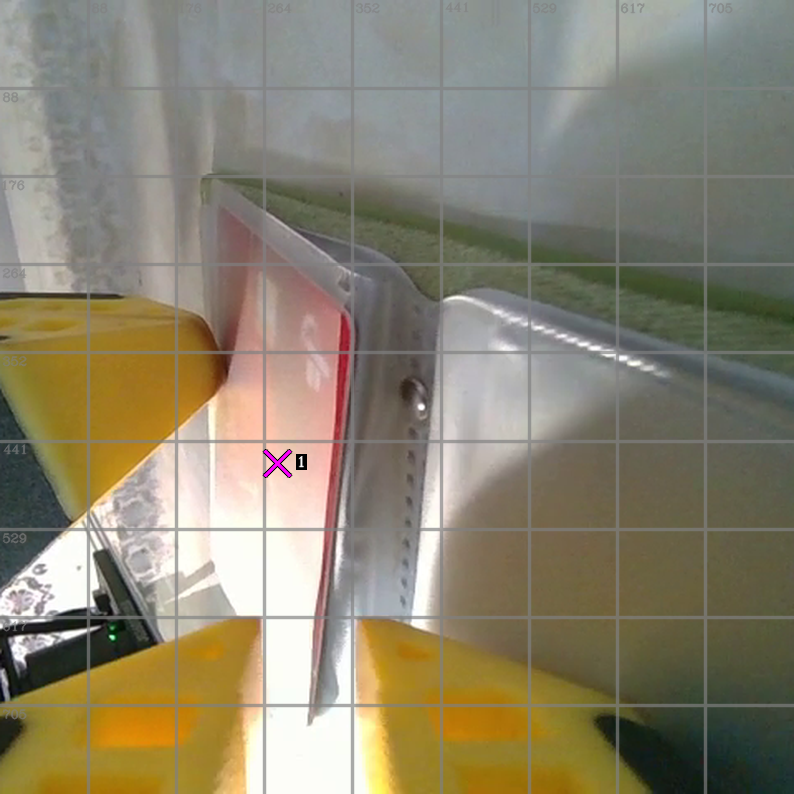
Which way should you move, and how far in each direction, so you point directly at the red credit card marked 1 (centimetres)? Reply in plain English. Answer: Move 0.7 centimetres to the left and 0.7 centimetres up.
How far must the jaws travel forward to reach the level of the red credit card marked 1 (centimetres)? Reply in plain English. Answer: The red credit card marked 1: 4.1 centimetres.
